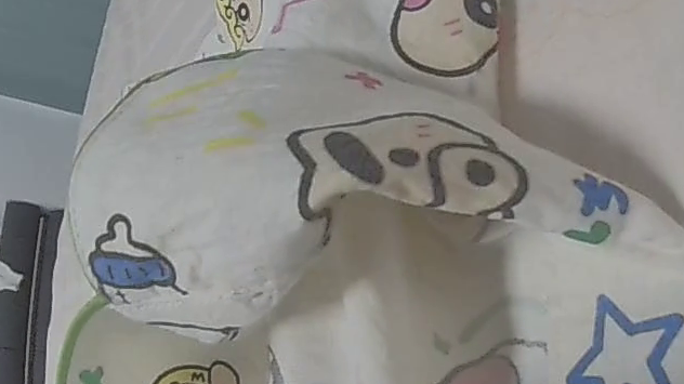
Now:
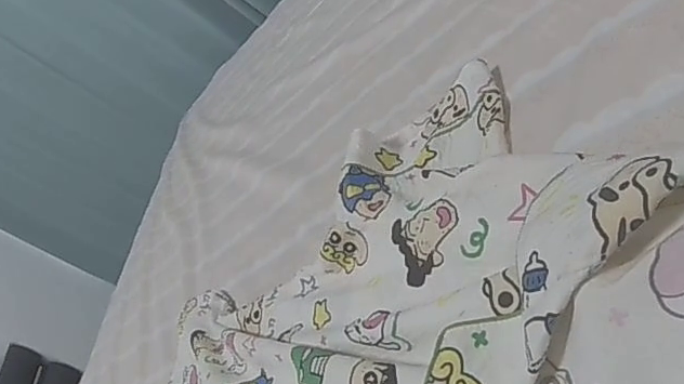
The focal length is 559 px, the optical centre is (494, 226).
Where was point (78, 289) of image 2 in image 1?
[56, 127]
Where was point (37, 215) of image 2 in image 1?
[8, 63]
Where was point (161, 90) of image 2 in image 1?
out of view
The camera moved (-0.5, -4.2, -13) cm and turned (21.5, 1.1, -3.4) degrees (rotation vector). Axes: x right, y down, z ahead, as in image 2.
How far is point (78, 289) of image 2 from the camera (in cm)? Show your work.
Match in image 1: (56, 127)
Lens distortion: too large to triangulate
Depth ≈ 218.5 cm
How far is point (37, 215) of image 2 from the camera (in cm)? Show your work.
Match in image 1: (8, 63)
Lens distortion: too large to triangulate
Depth ≈ 195.2 cm
